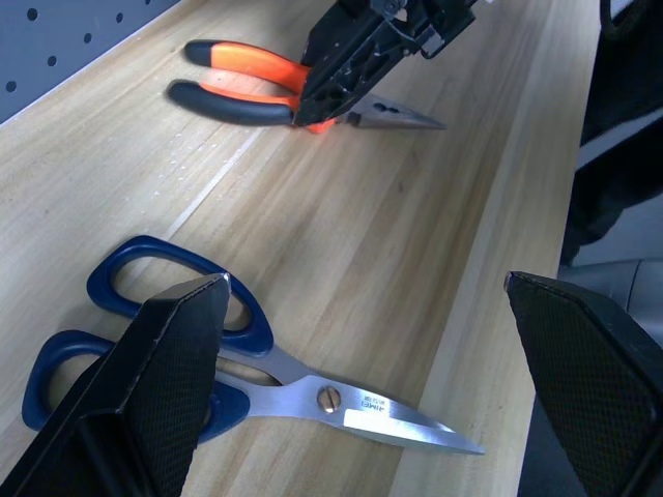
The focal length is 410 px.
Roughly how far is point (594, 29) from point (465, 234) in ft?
1.038

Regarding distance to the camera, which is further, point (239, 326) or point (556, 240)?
point (556, 240)

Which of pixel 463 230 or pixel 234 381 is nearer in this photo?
pixel 234 381

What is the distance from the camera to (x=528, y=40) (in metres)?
0.348

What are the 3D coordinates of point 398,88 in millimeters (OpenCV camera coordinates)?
(46, -110, 274)

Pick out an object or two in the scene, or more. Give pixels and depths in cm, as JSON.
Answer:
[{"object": "dark blue scissors", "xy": [310, 393], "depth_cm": 16.5}]

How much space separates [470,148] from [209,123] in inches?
6.42

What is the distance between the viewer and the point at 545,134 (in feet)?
0.959

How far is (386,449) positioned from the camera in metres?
0.169

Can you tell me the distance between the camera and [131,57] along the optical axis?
233 mm

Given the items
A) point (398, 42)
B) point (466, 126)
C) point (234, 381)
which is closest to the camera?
point (234, 381)

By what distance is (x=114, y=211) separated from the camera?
0.615ft

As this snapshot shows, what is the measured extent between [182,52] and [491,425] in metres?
0.264

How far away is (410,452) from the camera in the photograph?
0.558ft

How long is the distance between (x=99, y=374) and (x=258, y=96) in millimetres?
196

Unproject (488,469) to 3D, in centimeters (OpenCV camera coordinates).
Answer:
(6.9, 9.5, 17.4)

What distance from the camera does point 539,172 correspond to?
0.889 ft

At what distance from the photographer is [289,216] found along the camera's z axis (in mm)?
209
